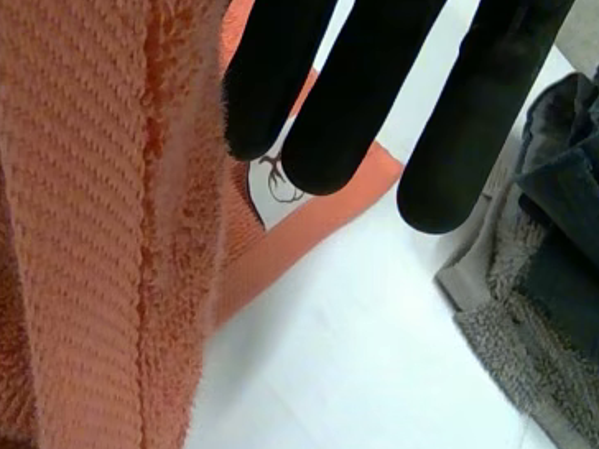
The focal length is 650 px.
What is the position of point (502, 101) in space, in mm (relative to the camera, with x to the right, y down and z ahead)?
(37, -23, 122)

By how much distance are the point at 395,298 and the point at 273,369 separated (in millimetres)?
79

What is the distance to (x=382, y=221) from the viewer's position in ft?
0.971

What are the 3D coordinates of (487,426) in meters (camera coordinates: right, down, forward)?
(0.077, 0.083, 0.275)

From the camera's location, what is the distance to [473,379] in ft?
0.930

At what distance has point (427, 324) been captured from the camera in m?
0.280

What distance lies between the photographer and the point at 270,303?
0.227m

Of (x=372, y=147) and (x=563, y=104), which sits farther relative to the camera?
(x=563, y=104)

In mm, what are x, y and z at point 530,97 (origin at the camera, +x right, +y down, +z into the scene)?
(177, -98, 516)

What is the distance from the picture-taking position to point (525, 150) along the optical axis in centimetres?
34.1

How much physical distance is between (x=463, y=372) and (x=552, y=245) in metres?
0.064

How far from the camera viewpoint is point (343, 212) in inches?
10.89

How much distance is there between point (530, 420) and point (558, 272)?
0.074 meters

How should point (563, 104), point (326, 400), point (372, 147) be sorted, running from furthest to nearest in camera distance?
point (563, 104) → point (372, 147) → point (326, 400)

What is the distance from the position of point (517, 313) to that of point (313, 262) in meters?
0.095

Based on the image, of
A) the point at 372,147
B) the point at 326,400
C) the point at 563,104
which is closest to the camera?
the point at 326,400

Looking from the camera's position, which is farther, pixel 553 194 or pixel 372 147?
pixel 372 147

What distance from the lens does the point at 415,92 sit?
38.0 cm

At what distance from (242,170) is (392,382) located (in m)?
0.098

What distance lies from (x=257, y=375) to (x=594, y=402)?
0.155 metres

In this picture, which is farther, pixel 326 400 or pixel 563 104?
pixel 563 104

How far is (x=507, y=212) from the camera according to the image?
12.41 inches

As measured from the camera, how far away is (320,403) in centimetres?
22.1
